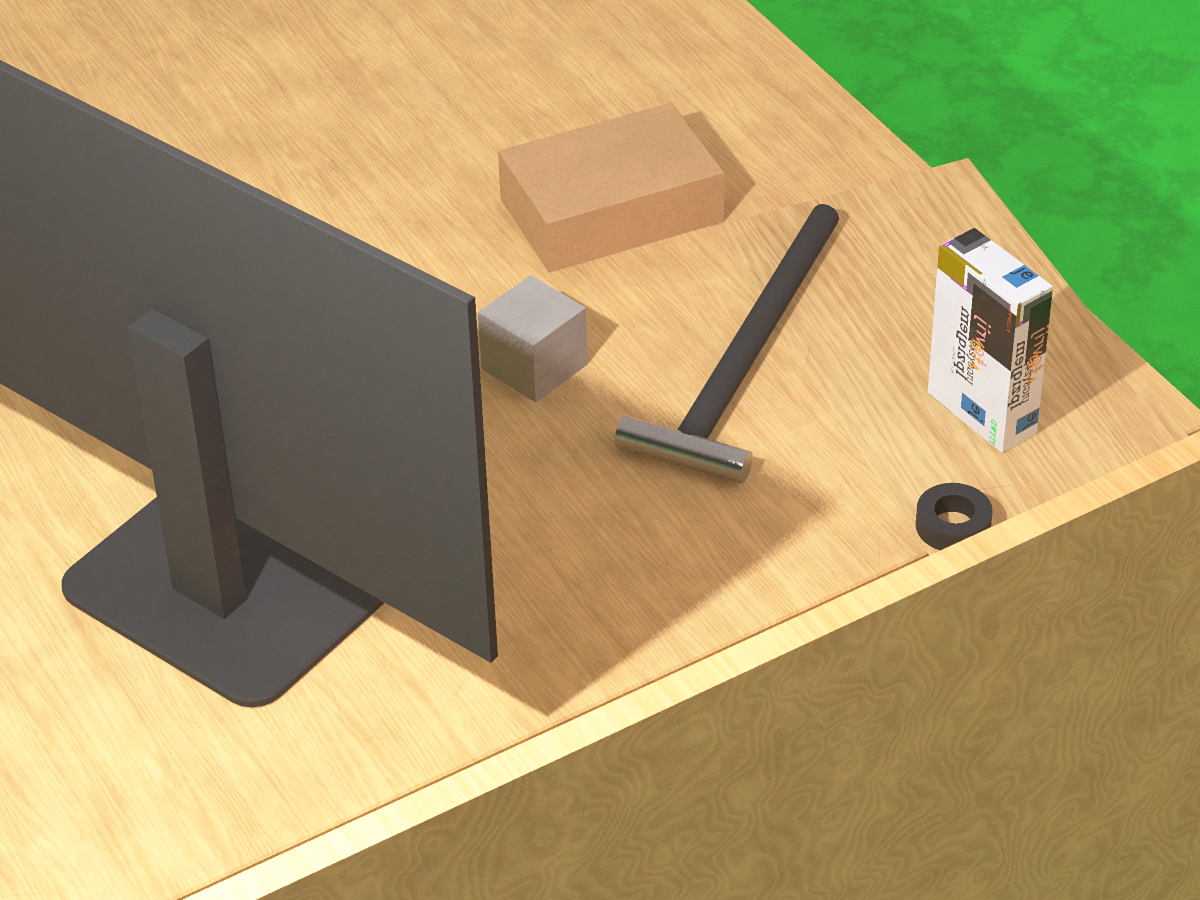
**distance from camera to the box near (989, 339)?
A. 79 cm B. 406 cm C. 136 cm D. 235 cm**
D. 235 cm

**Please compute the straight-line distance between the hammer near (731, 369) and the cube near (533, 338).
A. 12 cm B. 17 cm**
B. 17 cm

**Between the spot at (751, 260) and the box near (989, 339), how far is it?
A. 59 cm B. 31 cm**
B. 31 cm

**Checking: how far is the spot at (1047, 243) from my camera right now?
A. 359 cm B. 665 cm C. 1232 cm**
A. 359 cm

